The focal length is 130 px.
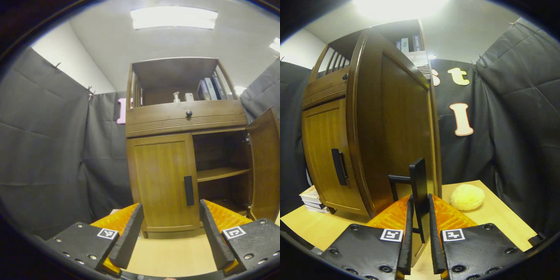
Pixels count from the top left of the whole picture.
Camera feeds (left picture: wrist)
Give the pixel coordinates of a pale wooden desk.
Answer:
[170, 257]

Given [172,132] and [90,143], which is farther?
[90,143]

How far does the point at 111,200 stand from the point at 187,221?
2.764 ft

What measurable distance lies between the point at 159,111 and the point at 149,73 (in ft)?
1.732

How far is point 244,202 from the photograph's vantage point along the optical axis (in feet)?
1.408

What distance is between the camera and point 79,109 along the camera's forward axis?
122.5cm

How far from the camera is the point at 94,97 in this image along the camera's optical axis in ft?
4.669

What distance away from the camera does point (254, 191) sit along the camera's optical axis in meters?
0.330

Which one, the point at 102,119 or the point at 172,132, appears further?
the point at 102,119

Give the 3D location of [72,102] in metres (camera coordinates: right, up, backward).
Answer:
(-0.747, 0.437, -1.133)

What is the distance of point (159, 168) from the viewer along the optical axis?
1.721ft

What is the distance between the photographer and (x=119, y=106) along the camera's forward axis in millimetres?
1348

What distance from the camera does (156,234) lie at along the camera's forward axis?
48.0cm

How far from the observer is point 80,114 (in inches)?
48.43

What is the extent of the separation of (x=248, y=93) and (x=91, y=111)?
1.749 m

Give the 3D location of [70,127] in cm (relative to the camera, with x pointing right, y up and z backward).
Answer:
(-68.3, 13.0, -106.3)

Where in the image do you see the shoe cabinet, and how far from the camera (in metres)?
[186, 117], 0.540 metres

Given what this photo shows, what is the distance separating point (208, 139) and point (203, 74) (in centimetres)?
61.8

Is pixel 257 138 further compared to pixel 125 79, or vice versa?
pixel 125 79
